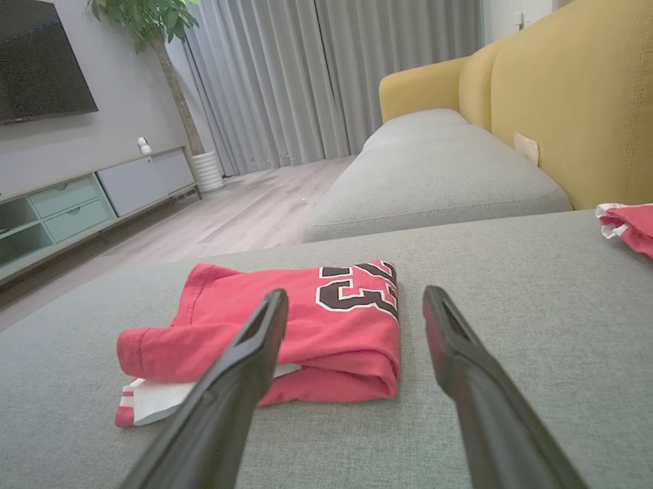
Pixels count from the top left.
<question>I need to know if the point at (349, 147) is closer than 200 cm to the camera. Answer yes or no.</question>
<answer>no</answer>
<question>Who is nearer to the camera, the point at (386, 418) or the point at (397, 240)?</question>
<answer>the point at (386, 418)</answer>
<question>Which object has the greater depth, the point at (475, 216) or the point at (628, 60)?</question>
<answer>the point at (475, 216)</answer>
